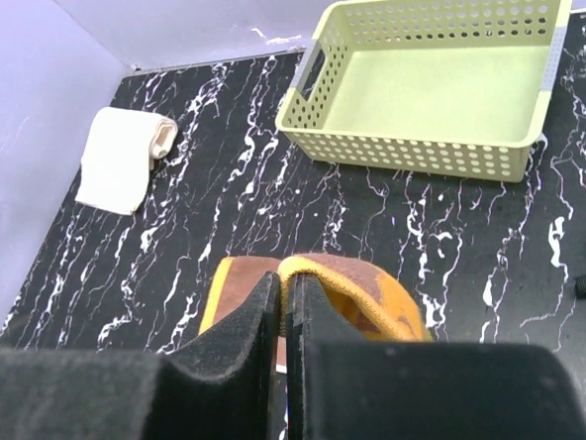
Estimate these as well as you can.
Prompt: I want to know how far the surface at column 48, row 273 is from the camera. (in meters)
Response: 0.748 m.

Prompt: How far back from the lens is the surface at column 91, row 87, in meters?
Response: 0.883 m.

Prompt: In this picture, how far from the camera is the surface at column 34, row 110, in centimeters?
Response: 79.2 cm.

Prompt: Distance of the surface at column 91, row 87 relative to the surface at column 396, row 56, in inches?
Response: 24.4 in.

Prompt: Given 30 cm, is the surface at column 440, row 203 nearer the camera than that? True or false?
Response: False.

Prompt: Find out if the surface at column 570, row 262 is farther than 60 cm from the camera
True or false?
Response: False.

